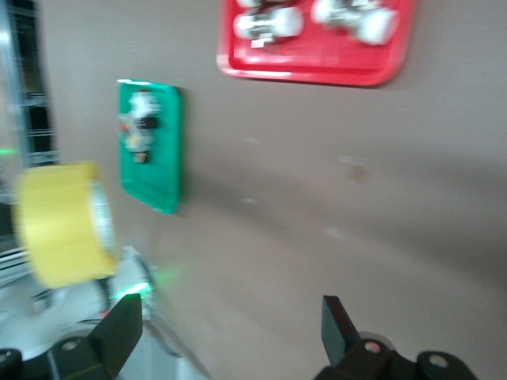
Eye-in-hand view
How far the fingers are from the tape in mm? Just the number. 181
